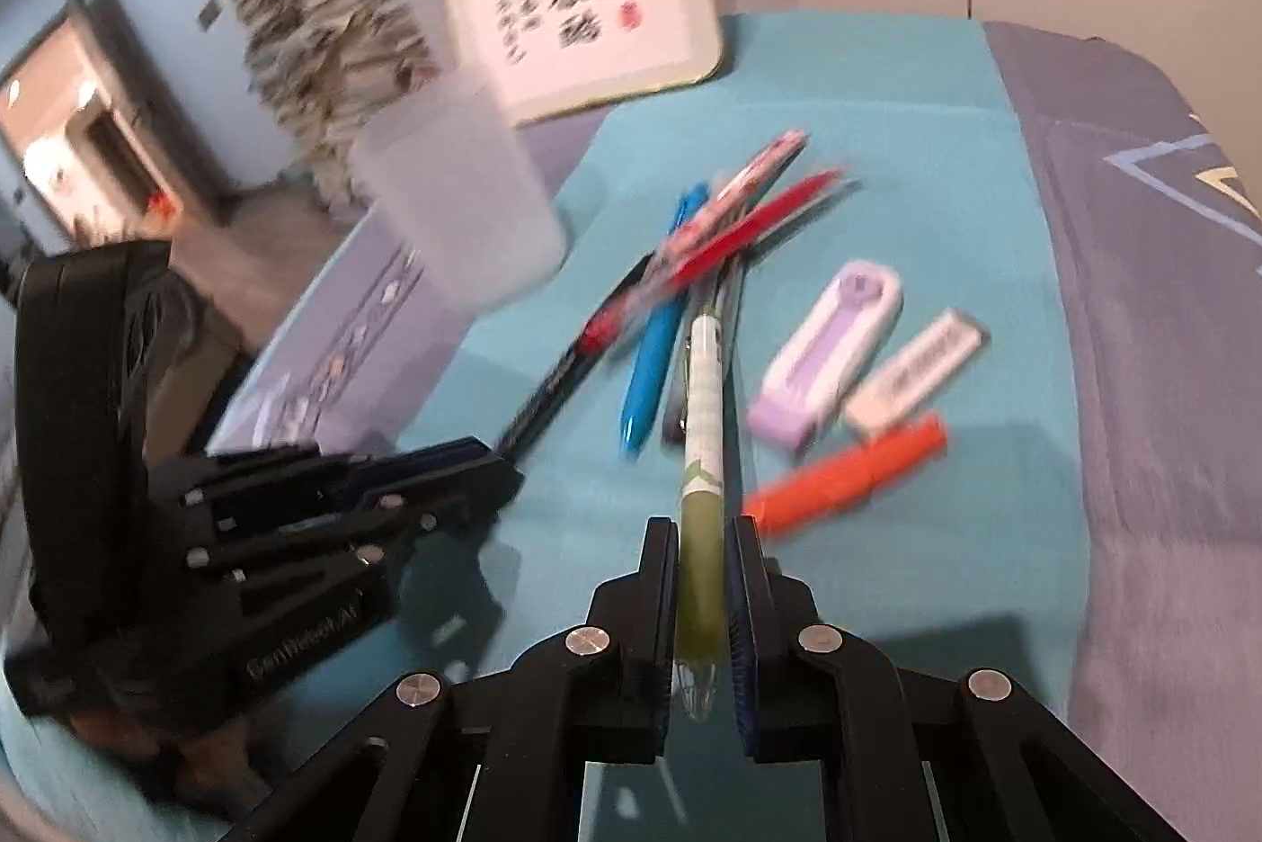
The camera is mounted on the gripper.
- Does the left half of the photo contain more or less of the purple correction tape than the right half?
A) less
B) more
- A
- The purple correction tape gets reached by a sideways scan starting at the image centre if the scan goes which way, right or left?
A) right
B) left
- A
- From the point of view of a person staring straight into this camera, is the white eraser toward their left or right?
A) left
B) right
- A
